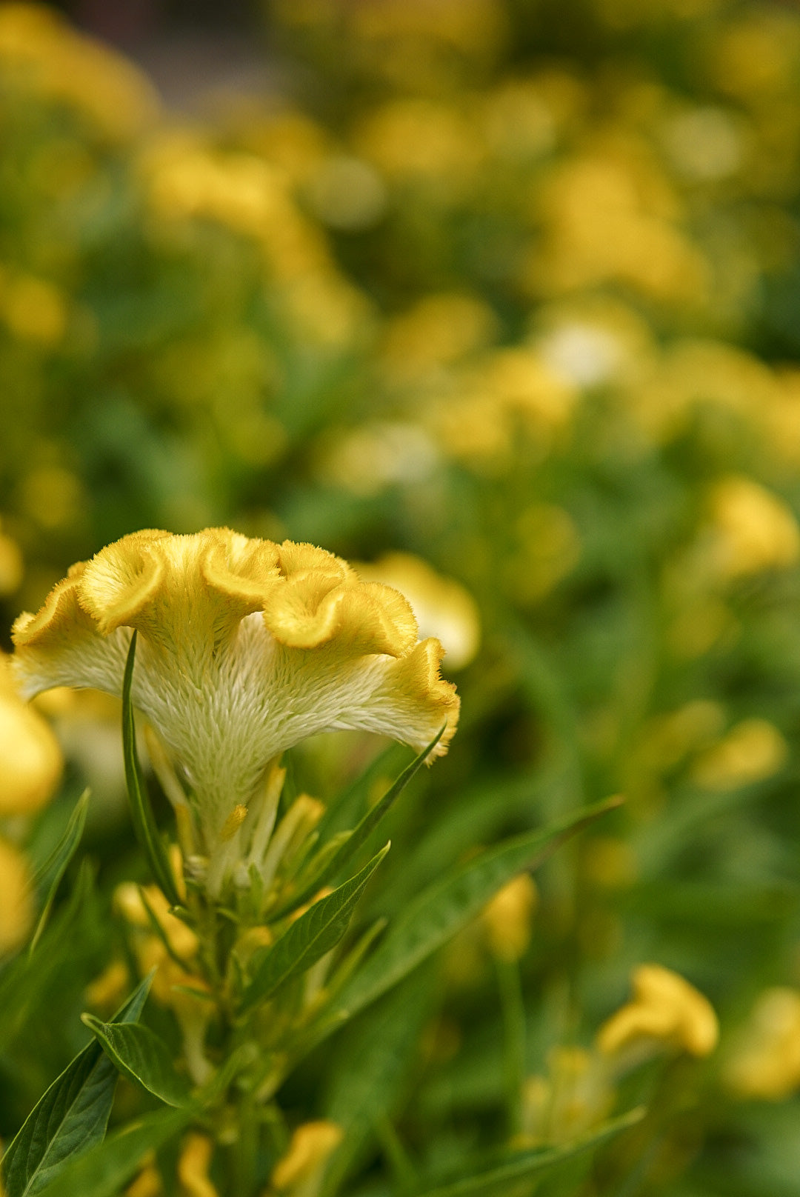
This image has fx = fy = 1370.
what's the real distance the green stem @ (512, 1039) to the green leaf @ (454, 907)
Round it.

Around 0.05 m

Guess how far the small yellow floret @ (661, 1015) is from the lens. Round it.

Around 0.27 m

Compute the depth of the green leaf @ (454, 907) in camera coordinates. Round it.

Around 0.25 m

